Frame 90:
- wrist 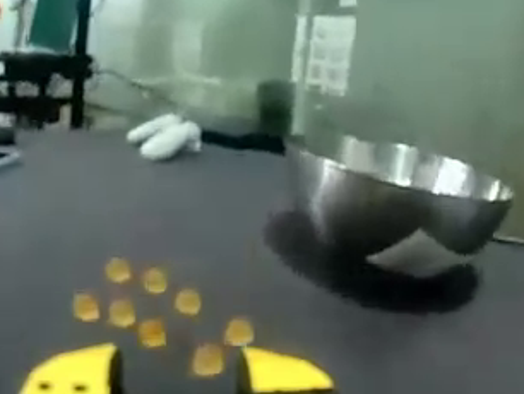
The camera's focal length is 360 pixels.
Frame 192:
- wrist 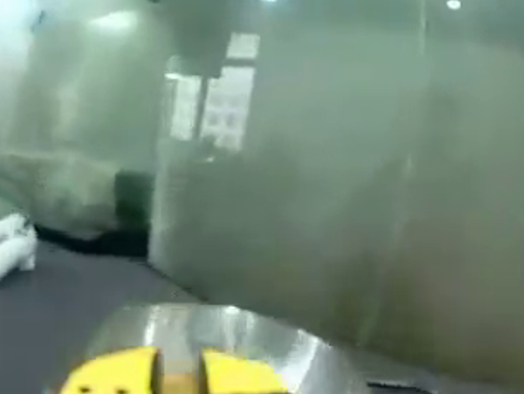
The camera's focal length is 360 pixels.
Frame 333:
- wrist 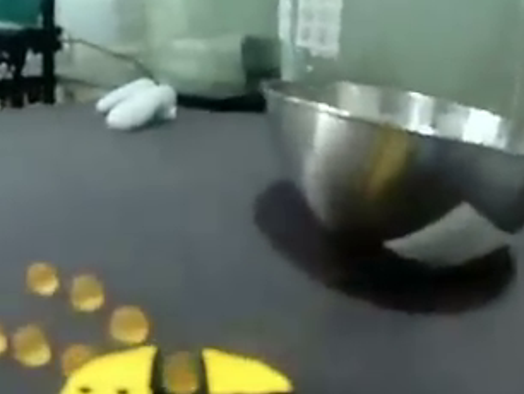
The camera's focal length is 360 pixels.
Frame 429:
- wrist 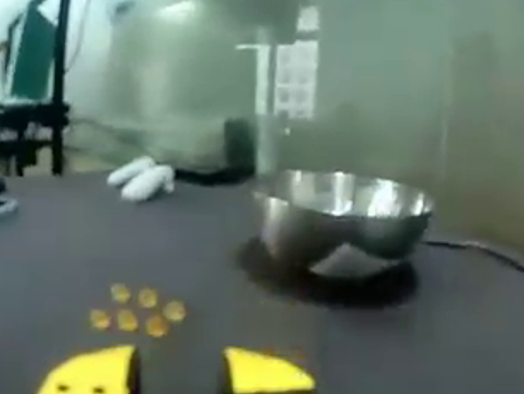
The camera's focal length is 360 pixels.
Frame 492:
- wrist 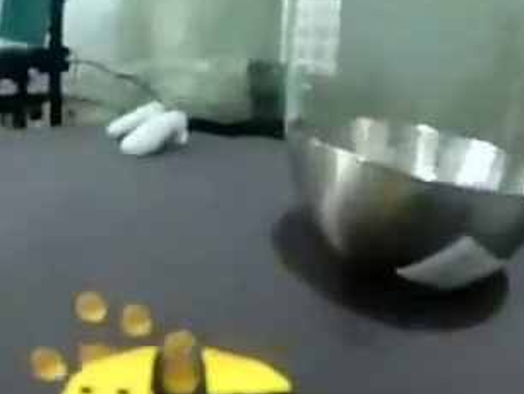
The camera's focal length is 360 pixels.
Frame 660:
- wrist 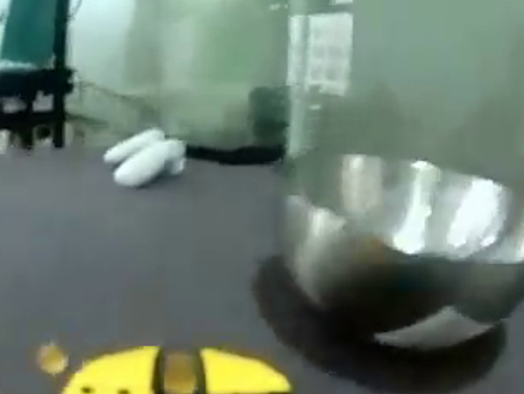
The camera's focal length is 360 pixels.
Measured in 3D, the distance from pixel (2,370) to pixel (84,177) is 15.2 inches.
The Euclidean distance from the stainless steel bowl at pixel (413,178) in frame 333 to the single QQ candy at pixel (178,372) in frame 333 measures 4.6 inches.
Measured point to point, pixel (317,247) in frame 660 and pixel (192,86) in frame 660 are 31.2 inches apart.
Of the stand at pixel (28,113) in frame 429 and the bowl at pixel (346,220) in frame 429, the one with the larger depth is the stand.
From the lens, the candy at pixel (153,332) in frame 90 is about 6.8 inches away.
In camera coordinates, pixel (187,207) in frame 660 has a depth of 15.9 inches.
